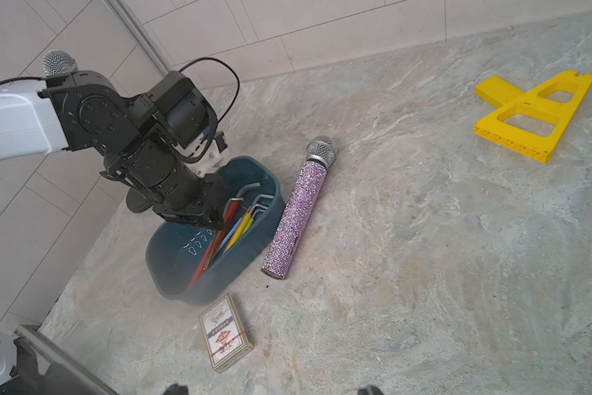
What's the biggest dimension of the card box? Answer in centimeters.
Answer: Estimated 8.6 centimetres.
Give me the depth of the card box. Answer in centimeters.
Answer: 44.9 centimetres or so.
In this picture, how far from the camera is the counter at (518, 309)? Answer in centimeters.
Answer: The camera is 32.3 centimetres from the counter.
